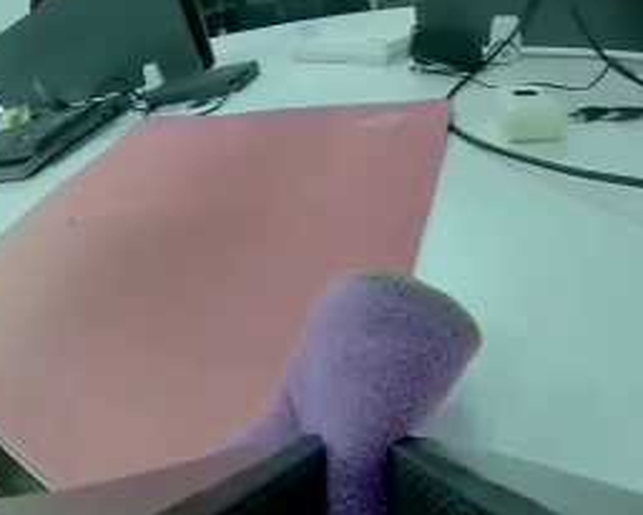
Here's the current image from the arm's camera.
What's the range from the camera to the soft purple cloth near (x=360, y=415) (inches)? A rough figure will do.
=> Close to 4 in.
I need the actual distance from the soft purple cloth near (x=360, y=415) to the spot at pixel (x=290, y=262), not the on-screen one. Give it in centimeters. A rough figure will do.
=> About 13 cm, straight-line.
